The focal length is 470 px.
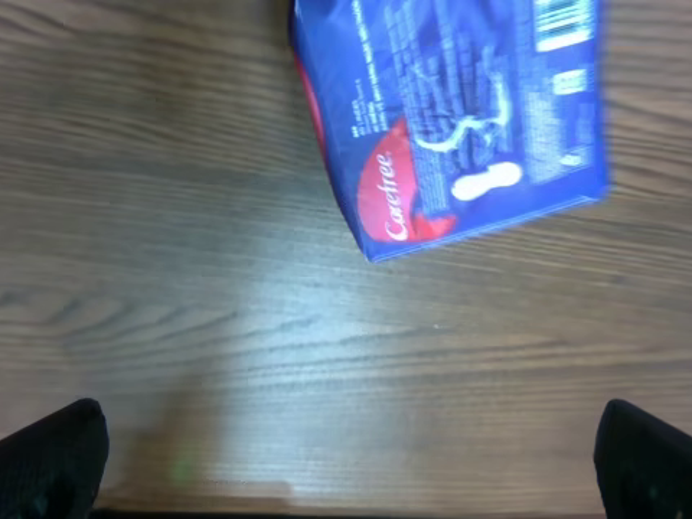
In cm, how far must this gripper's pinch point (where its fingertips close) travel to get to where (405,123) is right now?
13.2

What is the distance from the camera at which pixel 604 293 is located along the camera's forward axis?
0.312m

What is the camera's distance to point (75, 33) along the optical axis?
21.4 centimetres

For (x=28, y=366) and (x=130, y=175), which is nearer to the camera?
(x=130, y=175)

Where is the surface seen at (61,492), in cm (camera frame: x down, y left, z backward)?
(4.0, 4.9, -8.0)

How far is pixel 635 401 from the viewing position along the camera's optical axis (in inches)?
14.37

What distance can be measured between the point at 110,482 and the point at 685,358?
1.467ft

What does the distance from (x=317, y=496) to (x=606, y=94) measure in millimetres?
357

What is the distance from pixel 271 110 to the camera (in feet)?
0.780

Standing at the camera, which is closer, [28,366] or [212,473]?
[28,366]

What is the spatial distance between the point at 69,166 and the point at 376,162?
0.538 feet

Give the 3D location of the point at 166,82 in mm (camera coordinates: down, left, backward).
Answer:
(-86, 88, -227)

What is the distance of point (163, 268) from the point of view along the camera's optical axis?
0.902 feet

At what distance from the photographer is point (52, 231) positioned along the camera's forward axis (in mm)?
258

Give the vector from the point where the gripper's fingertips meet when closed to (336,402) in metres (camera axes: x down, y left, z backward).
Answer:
(0.070, 0.005, -0.243)

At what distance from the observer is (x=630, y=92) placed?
0.817ft

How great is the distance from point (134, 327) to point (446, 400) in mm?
223

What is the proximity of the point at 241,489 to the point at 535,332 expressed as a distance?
26.0 cm

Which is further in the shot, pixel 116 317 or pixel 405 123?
pixel 116 317

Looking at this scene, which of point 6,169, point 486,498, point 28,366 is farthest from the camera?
point 486,498

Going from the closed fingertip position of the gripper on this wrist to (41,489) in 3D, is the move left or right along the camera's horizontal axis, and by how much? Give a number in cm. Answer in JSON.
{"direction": "left", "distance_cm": 4.7}

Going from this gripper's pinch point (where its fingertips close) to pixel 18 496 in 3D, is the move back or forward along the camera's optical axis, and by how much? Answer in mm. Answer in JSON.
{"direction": "back", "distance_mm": 26}

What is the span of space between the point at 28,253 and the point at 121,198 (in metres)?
0.067

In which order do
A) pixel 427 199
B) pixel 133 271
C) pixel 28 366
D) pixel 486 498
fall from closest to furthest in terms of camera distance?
1. pixel 427 199
2. pixel 133 271
3. pixel 28 366
4. pixel 486 498

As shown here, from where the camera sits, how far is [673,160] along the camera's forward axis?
0.885 ft

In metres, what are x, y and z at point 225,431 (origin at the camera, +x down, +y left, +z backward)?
(0.127, 0.089, -0.343)

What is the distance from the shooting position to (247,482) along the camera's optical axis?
1.224ft
